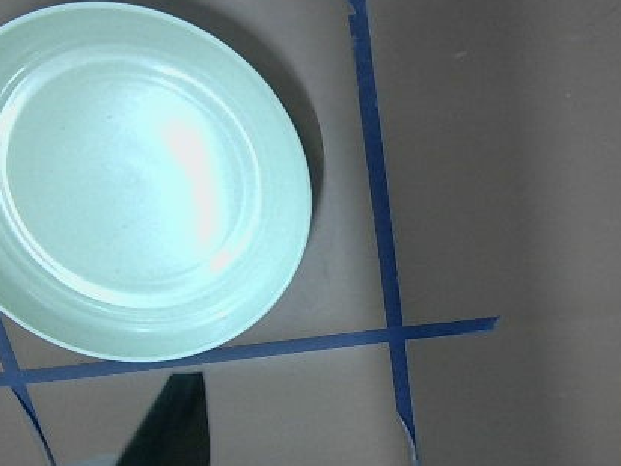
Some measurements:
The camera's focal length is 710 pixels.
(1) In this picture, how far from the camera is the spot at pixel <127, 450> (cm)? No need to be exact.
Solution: About 12cm.
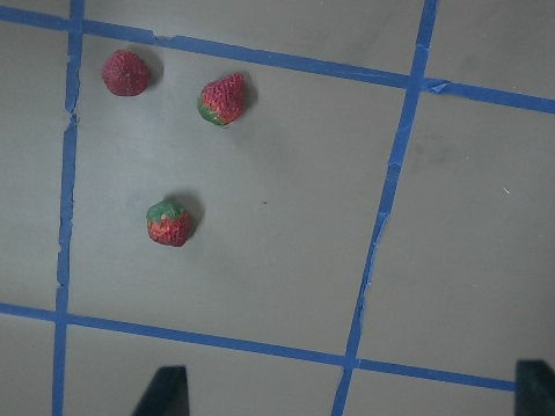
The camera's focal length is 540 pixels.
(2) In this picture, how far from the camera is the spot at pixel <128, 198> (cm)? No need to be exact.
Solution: About 42cm.
